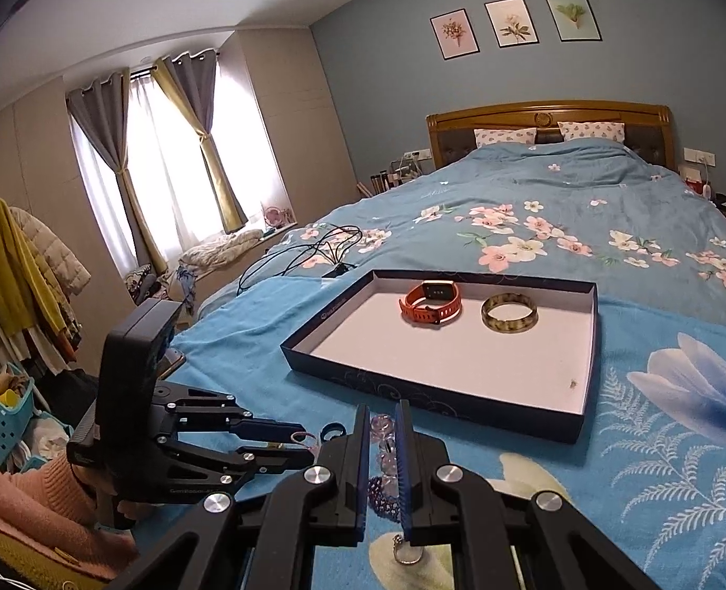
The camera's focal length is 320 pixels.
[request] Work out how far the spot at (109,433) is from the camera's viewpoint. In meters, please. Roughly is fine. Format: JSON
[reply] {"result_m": 0.13}
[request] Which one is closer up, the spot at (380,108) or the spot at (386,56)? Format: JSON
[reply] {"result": "spot at (386,56)"}
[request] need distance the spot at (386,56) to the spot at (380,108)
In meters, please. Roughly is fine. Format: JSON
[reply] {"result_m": 0.50}
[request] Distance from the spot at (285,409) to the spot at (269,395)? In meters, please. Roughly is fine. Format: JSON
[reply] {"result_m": 0.03}
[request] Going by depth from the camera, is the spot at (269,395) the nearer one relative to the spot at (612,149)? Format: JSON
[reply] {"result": true}
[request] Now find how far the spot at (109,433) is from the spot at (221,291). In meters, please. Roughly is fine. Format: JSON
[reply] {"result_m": 1.08}
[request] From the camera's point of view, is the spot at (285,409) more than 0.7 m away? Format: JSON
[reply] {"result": false}
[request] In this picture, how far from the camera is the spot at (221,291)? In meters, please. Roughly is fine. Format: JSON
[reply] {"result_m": 1.14}
